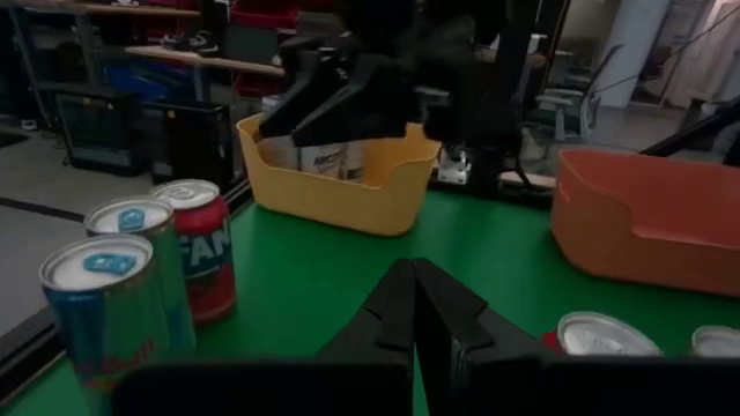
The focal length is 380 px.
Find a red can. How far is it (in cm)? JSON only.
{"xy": [191, 195], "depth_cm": 30.9}
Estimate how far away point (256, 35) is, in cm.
252.9
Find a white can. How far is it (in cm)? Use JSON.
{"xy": [319, 156], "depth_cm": 52.2}
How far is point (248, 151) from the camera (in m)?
0.517
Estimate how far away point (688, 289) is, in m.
0.457
